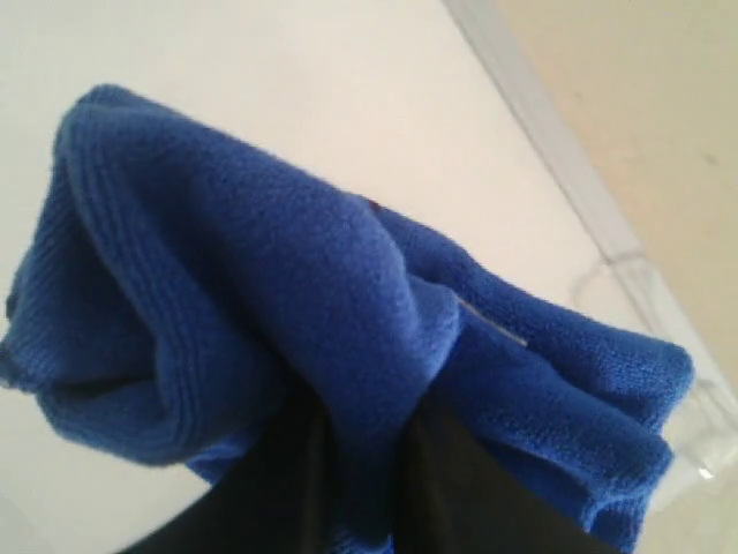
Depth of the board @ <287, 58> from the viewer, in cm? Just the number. 21.7
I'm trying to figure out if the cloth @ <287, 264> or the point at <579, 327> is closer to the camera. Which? cloth @ <287, 264>
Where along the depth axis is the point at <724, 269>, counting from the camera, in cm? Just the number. 24.1
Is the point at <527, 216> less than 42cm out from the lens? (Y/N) Y.
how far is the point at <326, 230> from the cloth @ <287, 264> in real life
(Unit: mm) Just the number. 8
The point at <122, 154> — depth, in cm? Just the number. 8.5
